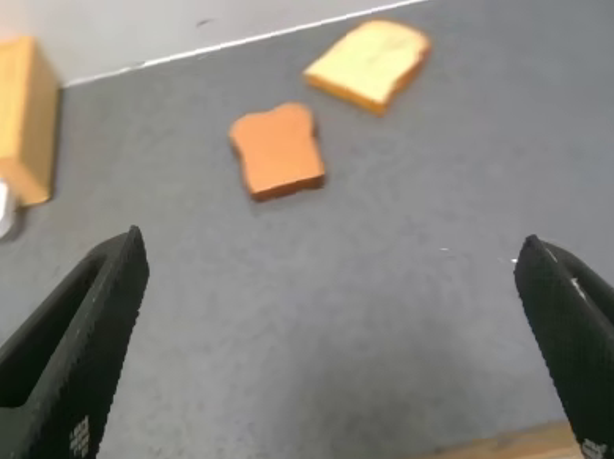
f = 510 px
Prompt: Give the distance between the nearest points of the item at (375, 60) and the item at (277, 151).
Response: 0.043 meters.

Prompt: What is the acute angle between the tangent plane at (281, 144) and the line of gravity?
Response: 88 degrees.

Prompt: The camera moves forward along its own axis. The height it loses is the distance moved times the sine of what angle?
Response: 55 degrees.

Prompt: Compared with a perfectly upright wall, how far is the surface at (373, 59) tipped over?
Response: 90 degrees.

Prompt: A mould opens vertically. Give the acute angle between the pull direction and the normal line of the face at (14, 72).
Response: 2 degrees.

